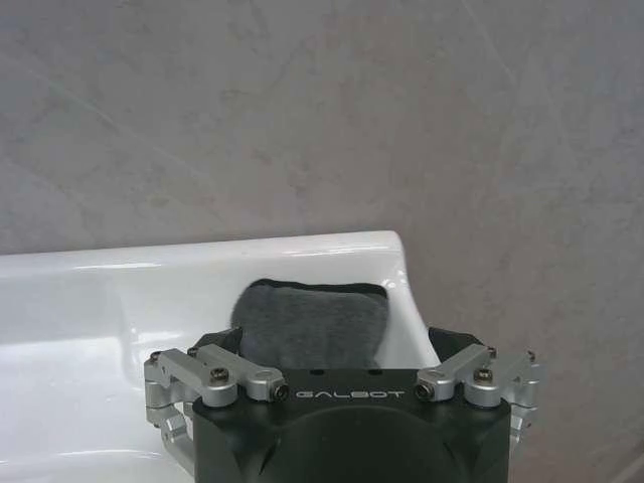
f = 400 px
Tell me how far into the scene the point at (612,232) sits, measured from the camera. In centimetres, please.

35.8 cm

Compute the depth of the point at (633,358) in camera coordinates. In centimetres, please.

50.3 cm

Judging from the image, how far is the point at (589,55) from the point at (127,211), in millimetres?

326 mm

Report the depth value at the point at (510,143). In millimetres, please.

287 mm

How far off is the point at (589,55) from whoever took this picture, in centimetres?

25.4 cm

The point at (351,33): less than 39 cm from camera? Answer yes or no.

yes

